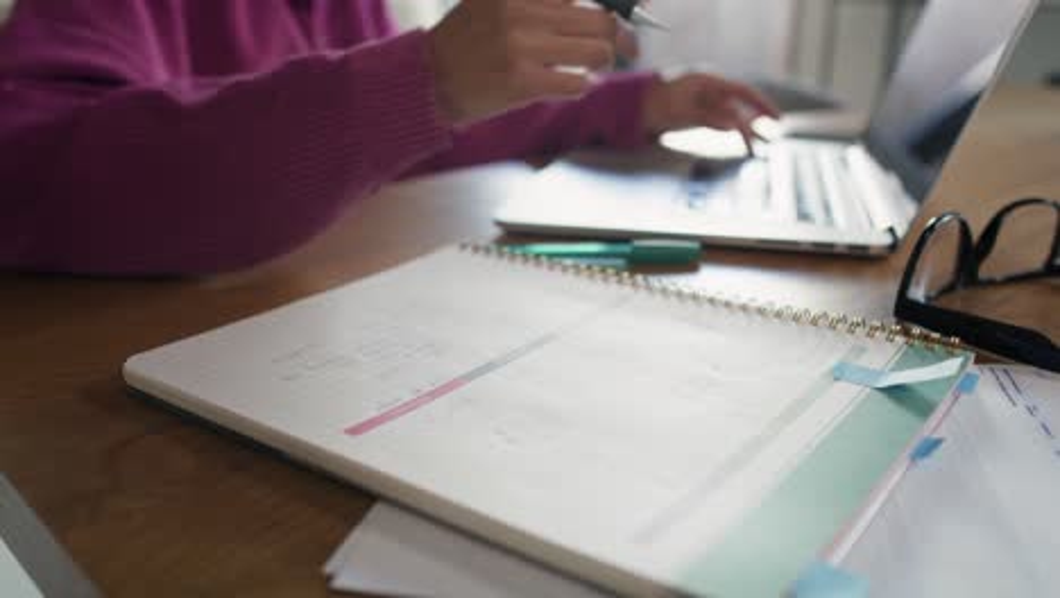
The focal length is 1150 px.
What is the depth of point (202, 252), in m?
0.61
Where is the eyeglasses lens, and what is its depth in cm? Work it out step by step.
Pixel: (936, 263)
Endpoints: (920, 300), (956, 220)
Apparent size = √((956 − 920)² + (300 − 220)²) = 88 px
True size ≈ 4.7 cm
Depth = focal length × true size ÷ apparent size = 1150 × 4.7 ÷ 88 = 61.4 cm
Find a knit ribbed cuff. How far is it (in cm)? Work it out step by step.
Pixel: (399, 100)
Endpoints: (388, 39), (411, 164)
Apparent size = √((411 − 388)² + (164 − 39)²) = 127 px
True size ≈ 6.5 cm
Depth = focal length × true size ÷ apparent size = 1150 × 6.5 ÷ 127 = 58.9 cm
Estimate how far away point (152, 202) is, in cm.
60.6
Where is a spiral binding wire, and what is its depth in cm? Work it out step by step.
Pixel: (732, 302)
Endpoints: (460, 248), (963, 347)
Apparent size = √((963 − 460)² + (347 − 248)²) = 513 px
True size ≈ 21.6 cm
Depth = focal length × true size ÷ apparent size = 1150 × 21.6 ÷ 513 = 48.4 cm
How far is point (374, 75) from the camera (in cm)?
58.9
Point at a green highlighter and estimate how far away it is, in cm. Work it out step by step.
Pixel: (617, 252)
Endpoints: (503, 248), (698, 252)
Apparent size = √((698 − 503)² + (252 − 248)²) = 195 px
True size ≈ 10.5 cm
Depth = focal length × true size ÷ apparent size = 1150 × 10.5 ÷ 195 = 61.9 cm
